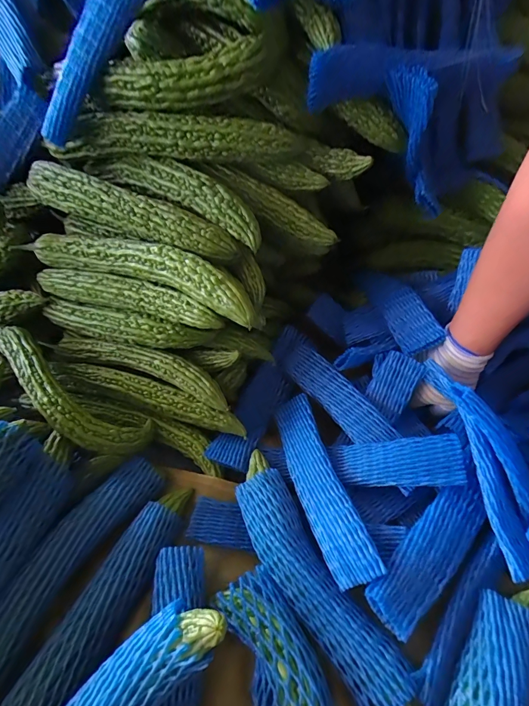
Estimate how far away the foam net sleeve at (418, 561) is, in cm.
36.9
